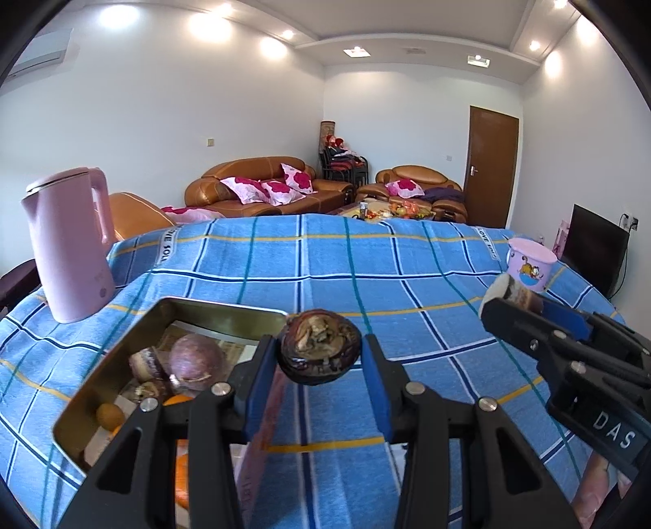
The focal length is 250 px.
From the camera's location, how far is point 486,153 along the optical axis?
296.0cm

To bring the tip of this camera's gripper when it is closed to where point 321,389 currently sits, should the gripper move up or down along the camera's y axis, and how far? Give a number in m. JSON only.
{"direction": "down", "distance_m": 0.060}

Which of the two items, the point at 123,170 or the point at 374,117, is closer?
the point at 123,170

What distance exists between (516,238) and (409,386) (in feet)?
1.460

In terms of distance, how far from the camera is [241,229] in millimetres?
394

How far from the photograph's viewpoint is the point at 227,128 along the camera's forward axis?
2.347 m

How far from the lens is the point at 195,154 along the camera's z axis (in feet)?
6.958

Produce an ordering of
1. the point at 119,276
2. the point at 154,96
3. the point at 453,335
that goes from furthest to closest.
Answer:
the point at 154,96 → the point at 119,276 → the point at 453,335

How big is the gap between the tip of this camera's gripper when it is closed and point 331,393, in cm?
9.0

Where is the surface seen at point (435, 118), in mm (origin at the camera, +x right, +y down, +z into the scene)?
(1917, -2611, 3112)

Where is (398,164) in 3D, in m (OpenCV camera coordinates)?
(1.344, -1.916, 3.719)

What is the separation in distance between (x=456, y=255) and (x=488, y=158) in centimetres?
405.7

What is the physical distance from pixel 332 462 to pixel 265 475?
4.7 cm

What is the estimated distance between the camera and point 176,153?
1.926m

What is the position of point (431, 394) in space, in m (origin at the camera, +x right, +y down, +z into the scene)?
(0.038, 0.039, 0.072)

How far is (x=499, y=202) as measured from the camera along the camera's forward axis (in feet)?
10.440

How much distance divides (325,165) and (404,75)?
222.5 cm

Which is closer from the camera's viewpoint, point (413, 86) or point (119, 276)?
point (119, 276)

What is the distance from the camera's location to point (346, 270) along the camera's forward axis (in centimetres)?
36.6

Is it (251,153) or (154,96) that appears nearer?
(154,96)

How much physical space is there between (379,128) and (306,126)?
1227 mm

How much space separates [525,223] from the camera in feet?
8.981

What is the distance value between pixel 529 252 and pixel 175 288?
1.804 ft

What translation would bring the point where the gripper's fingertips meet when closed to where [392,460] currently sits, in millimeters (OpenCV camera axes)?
(53, 94, 6)

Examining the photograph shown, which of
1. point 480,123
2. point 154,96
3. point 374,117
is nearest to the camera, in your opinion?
point 154,96

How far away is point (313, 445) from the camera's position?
0.495ft

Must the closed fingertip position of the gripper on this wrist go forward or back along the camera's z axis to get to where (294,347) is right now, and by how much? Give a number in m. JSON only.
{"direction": "back", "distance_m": 0.024}
